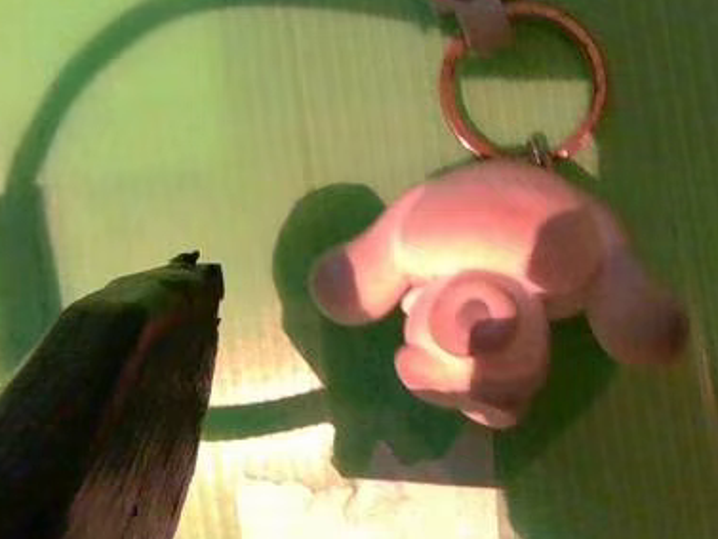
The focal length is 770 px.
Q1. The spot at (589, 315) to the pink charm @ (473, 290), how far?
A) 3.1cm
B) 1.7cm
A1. B) 1.7cm

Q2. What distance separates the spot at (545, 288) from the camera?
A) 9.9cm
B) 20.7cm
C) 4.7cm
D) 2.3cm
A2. A) 9.9cm

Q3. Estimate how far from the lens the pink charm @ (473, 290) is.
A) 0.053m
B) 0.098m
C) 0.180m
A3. B) 0.098m

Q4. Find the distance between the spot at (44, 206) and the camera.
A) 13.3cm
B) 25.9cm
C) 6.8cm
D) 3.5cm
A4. A) 13.3cm

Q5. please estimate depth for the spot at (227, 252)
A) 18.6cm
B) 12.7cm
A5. B) 12.7cm

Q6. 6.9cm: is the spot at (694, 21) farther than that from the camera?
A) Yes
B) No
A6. A) Yes

